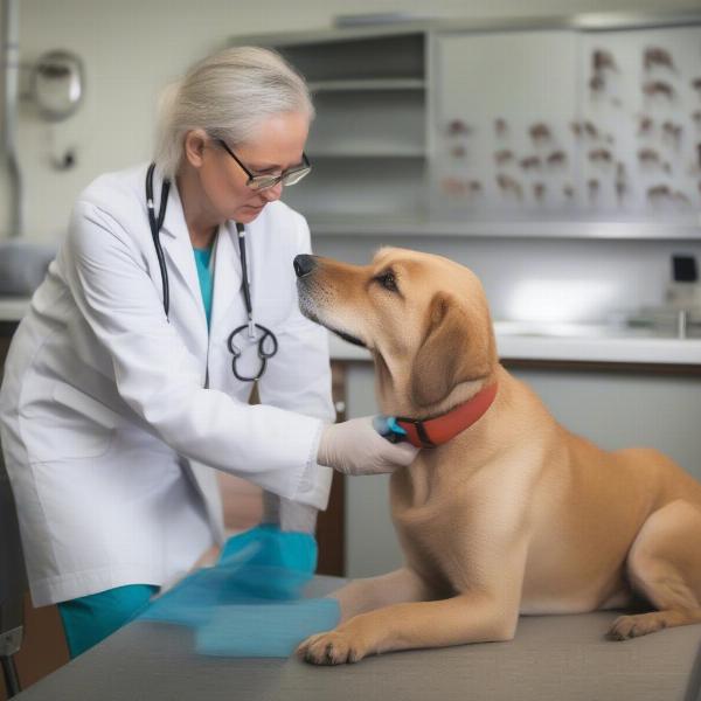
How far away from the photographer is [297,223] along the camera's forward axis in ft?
5.33

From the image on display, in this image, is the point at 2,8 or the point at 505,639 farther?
the point at 2,8

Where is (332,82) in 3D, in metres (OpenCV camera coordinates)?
(-0.06, -0.90, 3.34)

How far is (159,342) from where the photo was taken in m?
1.31

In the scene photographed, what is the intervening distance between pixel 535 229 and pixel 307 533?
1.88 m

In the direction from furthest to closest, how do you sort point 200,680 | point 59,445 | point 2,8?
1. point 2,8
2. point 59,445
3. point 200,680

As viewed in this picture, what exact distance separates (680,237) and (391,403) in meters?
2.16

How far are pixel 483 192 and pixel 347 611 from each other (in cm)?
224

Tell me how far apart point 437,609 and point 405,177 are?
2.49 m

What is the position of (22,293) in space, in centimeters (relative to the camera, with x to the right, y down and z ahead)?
(-116, -20, 351)

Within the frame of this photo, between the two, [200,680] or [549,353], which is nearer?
[200,680]

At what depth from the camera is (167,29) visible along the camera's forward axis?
143 inches

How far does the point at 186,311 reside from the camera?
1479 millimetres

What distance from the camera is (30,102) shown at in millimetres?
3773

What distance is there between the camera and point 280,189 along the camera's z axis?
4.64ft

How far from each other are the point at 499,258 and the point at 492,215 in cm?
20

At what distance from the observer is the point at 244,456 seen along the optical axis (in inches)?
48.9

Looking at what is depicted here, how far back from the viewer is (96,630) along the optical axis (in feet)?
4.92

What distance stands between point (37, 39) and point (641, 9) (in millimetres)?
2213

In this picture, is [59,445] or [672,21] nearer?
[59,445]

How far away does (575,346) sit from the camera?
2500 mm

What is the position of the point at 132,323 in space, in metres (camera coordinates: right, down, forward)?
(-0.29, -0.04, 1.32)

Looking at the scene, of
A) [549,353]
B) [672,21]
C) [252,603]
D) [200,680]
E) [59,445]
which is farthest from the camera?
[672,21]
